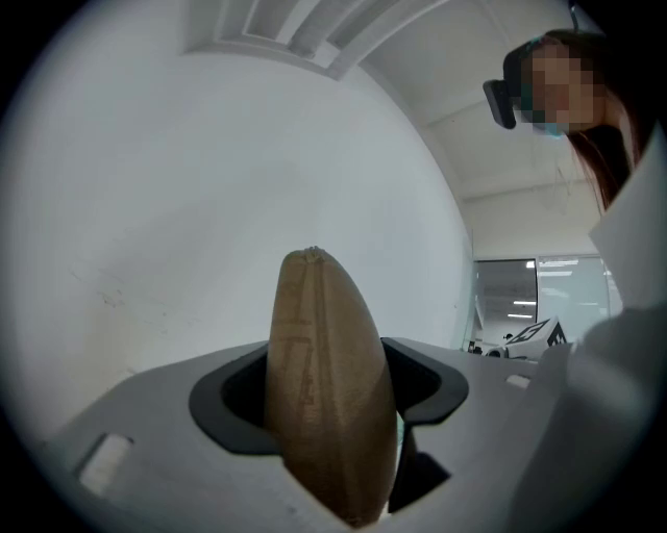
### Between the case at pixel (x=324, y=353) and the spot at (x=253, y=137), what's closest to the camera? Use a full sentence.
Out of the case at pixel (x=324, y=353) and the spot at (x=253, y=137), closest to the camera is the case at pixel (x=324, y=353).

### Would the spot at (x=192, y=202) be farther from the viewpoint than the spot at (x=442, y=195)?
No

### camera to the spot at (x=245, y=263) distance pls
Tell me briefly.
The depth at the spot at (x=245, y=263) is 34.1 centimetres.

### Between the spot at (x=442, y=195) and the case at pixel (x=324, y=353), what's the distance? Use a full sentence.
The 3D distance between the spot at (x=442, y=195) and the case at pixel (x=324, y=353) comes to 156.8 centimetres.

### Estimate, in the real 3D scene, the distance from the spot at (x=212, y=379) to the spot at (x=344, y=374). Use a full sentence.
The actual distance between the spot at (x=212, y=379) and the spot at (x=344, y=374) is close to 6.3 centimetres.

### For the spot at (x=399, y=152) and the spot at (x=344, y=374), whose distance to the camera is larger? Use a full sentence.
In this photo, of the spot at (x=399, y=152) and the spot at (x=344, y=374), the more distant one is the spot at (x=399, y=152).

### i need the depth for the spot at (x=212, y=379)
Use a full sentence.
The image puts the spot at (x=212, y=379) at a depth of 5.0 centimetres.

